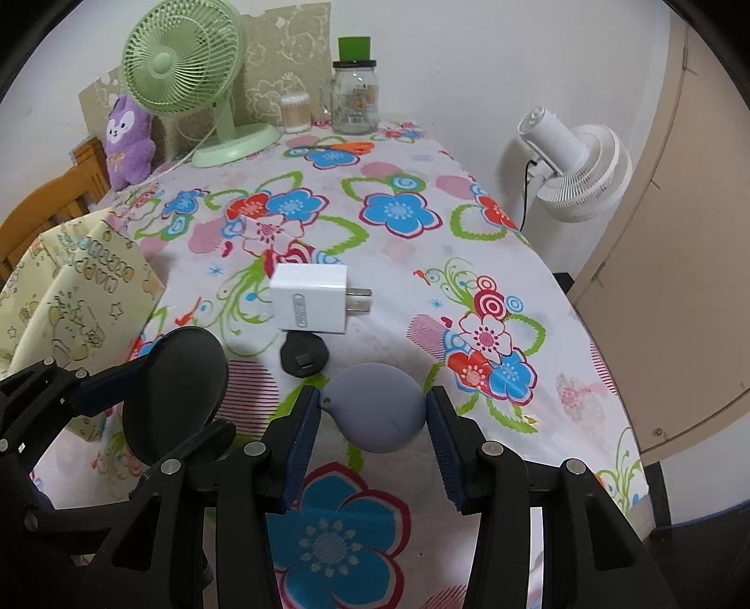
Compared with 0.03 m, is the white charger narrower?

No

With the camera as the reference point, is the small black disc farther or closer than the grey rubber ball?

Farther

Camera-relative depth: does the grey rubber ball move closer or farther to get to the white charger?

Farther

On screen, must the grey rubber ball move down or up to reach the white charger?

Up

